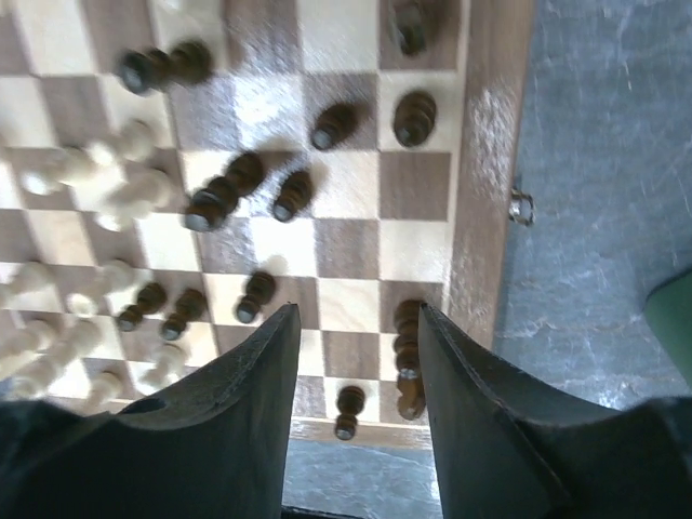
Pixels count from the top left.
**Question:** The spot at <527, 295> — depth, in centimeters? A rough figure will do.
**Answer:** 24

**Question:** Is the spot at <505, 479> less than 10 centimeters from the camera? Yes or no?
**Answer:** yes

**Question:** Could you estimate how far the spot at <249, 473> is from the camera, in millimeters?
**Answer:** 84

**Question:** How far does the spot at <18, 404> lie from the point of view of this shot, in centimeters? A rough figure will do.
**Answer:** 4

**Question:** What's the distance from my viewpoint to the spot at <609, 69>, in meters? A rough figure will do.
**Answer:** 0.19

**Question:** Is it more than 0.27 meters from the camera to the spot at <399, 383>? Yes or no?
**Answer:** no

